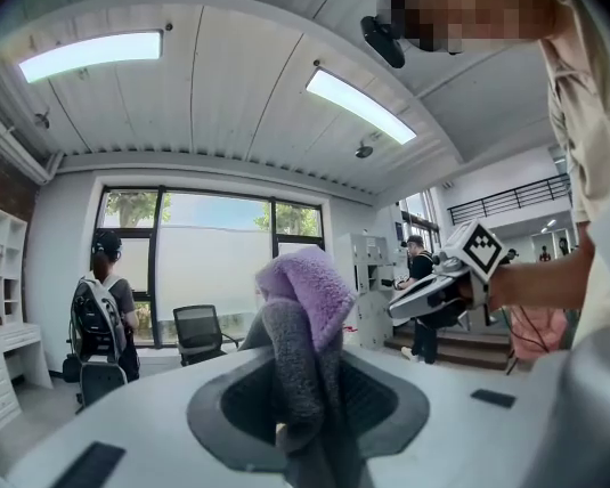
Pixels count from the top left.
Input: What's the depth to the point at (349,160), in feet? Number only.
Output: 8.1
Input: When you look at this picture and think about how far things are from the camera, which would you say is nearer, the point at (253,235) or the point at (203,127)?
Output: point at (203,127)
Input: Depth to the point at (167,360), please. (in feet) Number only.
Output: 4.5
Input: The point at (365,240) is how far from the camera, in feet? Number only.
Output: 8.8
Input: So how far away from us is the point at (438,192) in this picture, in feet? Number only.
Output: 20.6
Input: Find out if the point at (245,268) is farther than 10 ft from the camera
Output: nope
